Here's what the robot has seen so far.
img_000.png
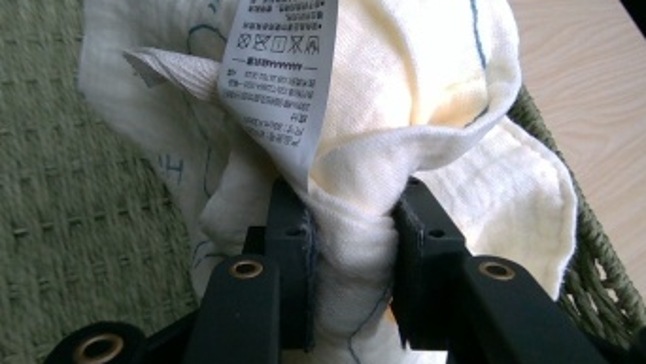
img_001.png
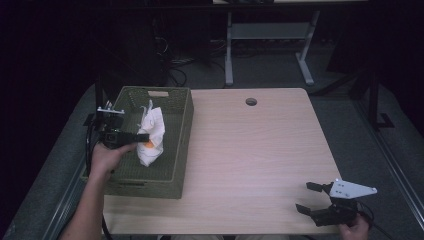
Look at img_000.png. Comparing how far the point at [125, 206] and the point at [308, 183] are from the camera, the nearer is the point at [308, 183].
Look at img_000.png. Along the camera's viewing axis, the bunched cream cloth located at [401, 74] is 9.2 cm out.
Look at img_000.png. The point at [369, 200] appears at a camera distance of 8.8 cm.
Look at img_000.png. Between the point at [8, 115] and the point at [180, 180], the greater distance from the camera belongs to the point at [8, 115].
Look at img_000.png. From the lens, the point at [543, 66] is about 41.8 cm away.
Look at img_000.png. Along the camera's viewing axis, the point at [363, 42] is 8.9 cm out.
